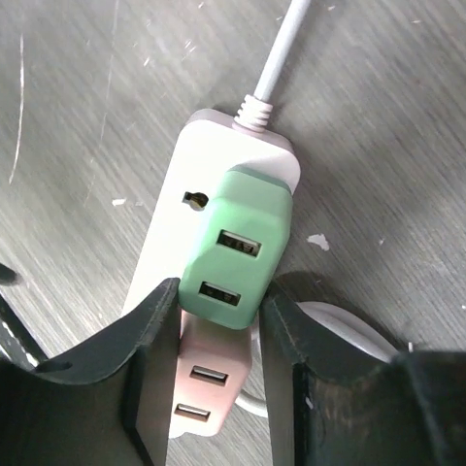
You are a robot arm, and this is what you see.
**Question:** How far is the fingertip position from the green plug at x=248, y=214?
**Answer:** 0.037 m.

